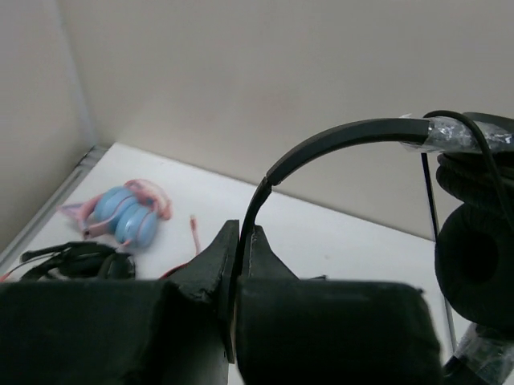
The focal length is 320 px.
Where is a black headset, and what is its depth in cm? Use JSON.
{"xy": [470, 294], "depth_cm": 16.4}
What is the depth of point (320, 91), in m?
0.578
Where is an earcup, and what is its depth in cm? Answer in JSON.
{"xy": [136, 228], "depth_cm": 57.0}
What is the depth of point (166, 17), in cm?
54.2
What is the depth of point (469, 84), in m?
0.512
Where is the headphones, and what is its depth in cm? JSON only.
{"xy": [127, 212], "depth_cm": 57.9}
